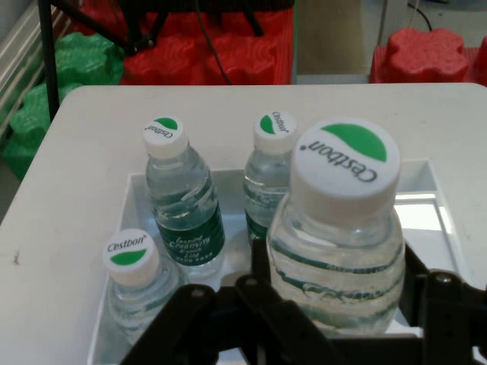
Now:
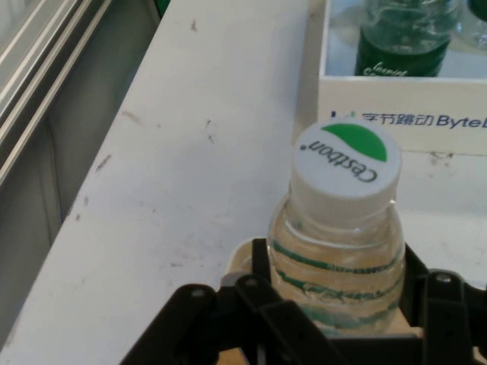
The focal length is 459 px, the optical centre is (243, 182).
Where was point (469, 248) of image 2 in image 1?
out of view
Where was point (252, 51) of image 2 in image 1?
[68, 287]
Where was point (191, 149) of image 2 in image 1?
out of view
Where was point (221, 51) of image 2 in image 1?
[38, 288]
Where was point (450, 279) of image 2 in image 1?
on the gripper
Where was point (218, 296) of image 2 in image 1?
on the gripper
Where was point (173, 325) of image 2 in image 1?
on the gripper
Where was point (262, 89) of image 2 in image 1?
[73, 333]
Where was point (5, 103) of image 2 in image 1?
out of view
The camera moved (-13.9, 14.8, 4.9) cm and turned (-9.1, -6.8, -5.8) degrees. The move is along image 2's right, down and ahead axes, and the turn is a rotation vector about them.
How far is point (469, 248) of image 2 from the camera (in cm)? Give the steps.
Same point in image 1: out of view, so can't triangulate
Depth ≈ 33.0 cm
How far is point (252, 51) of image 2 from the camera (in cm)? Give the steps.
Same point in image 1: (68, 287)
Lens distortion: small
Without the rotation = (68, 287) rotated by (9.1, 6.8, 5.8) degrees = (125, 196)
Disparity in y = 196 − 51 = 145 px
Pixels from centre = 196 − 182 = 14 px
Depth = (focal length × move down − pixels from centre × move ahead) / disparity = (459 × 14.8 − 14 × 4.9) / 145 = (6793.2 − 68.6) / 145 = 6724.6 / 145 = 46.4 cm
